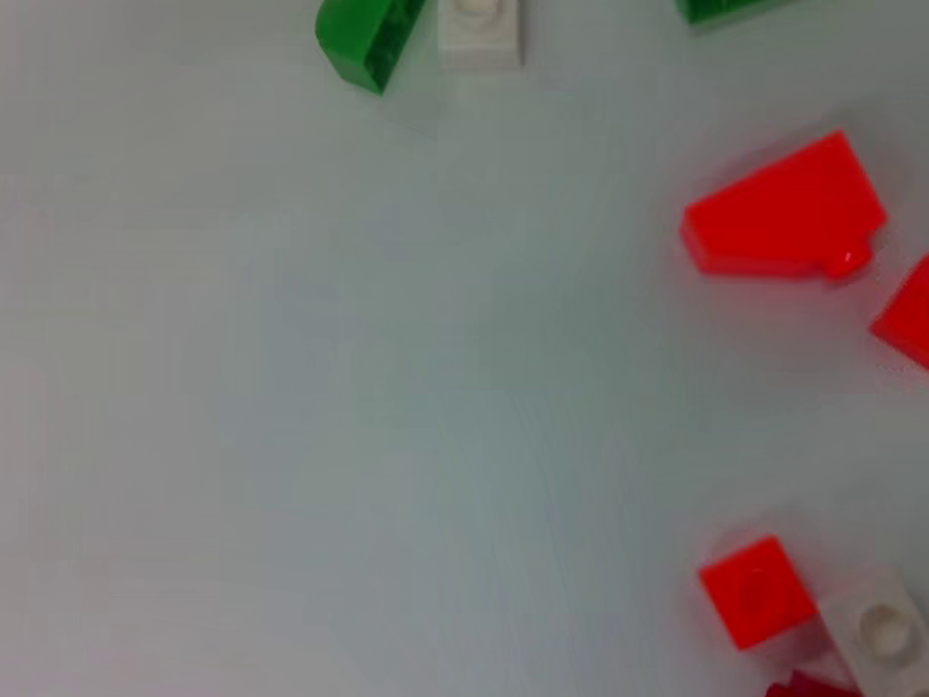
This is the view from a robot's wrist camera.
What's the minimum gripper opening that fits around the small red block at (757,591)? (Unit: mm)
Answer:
16 millimetres
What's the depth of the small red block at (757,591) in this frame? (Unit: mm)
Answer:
187 millimetres
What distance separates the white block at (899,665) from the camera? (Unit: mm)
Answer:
183 millimetres
